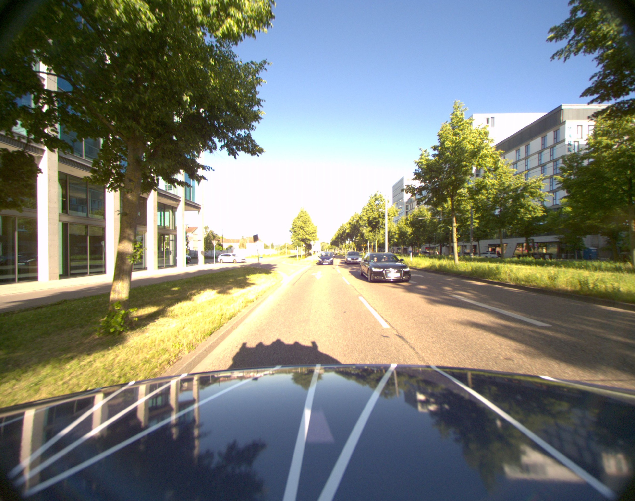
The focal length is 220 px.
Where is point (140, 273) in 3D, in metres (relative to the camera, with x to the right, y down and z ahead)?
(-13.53, 1.57, 16.87)

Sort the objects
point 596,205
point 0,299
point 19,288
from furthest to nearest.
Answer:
point 596,205 > point 19,288 > point 0,299

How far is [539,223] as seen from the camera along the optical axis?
31.9 metres

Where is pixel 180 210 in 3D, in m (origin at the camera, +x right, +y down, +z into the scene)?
(-14.56, -4.50, 23.41)

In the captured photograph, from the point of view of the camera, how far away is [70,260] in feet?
48.3

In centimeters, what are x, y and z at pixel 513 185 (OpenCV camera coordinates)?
(1982, -687, 2273)

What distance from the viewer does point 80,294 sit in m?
9.17

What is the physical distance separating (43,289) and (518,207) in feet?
114

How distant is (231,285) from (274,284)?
2.00m

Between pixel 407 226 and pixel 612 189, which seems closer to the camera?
pixel 612 189

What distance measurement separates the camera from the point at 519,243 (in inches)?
1973

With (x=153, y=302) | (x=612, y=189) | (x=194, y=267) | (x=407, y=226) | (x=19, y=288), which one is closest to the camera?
(x=153, y=302)

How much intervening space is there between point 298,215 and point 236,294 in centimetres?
3703

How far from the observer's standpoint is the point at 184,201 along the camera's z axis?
78.5ft

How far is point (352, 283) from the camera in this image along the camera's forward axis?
1174cm

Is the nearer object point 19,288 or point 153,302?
point 153,302

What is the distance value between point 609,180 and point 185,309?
2333cm

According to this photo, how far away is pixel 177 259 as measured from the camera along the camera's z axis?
2340 centimetres

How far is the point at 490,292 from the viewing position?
9.05 meters

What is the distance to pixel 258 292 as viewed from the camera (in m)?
8.28

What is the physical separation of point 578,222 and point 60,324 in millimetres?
44120

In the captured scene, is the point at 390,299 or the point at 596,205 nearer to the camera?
the point at 390,299

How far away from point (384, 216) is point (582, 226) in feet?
70.8
